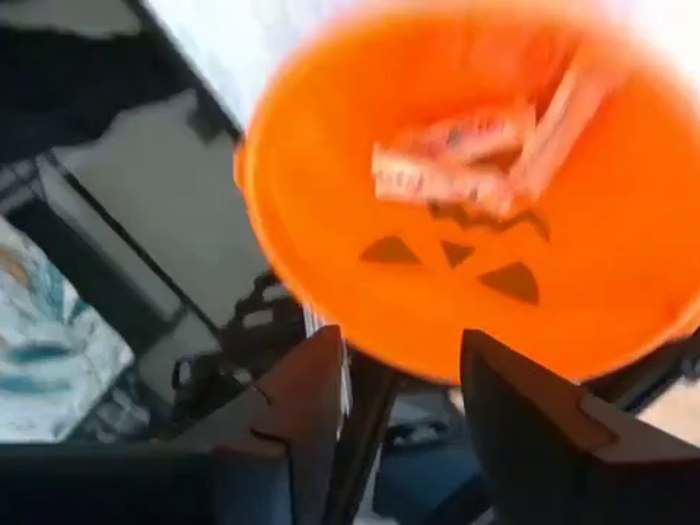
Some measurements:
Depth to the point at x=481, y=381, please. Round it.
9 centimeters.
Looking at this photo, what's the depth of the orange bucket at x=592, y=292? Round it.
18 centimeters.
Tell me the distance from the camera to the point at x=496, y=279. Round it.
22 centimeters.
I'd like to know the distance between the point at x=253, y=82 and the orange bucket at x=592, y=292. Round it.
21 centimeters.
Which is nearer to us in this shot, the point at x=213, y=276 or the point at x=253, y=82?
The point at x=253, y=82.
